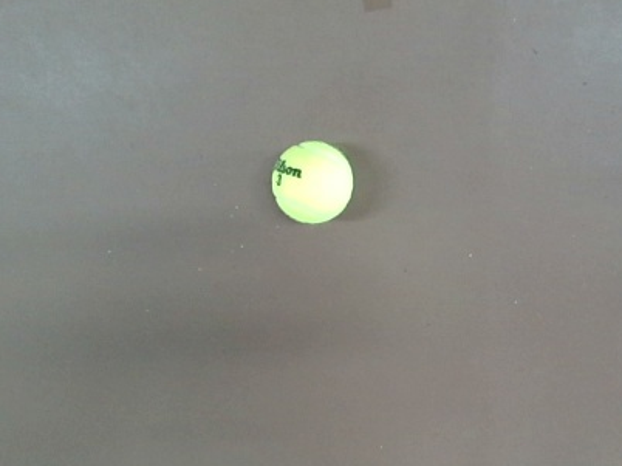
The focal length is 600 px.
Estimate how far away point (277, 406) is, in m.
0.60
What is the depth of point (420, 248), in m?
0.55
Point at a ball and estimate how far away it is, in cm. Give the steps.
Pixel: (313, 183)
Opposite edges: (271, 182), (353, 182)
Size in the image = 353 − 271 = 82 px
True size ≈ 6.7 cm
Distance = focal length × true size / size in the image = 600 × 6.7 / 82 = 49.0 cm
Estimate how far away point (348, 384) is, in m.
0.59
